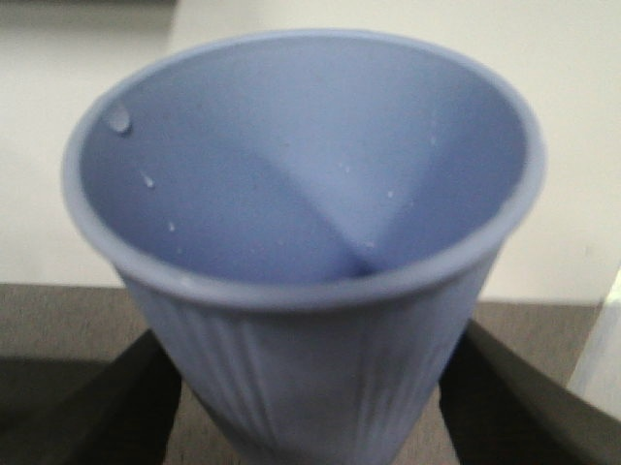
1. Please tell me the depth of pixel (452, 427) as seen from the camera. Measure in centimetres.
6.9 cm
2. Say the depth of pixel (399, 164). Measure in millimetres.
129 mm
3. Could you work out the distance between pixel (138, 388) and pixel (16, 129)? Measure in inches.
17.1 in
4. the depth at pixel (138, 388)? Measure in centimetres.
8.2 cm
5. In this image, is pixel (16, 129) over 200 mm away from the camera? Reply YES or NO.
YES
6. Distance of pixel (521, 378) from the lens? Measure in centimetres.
8.3 cm
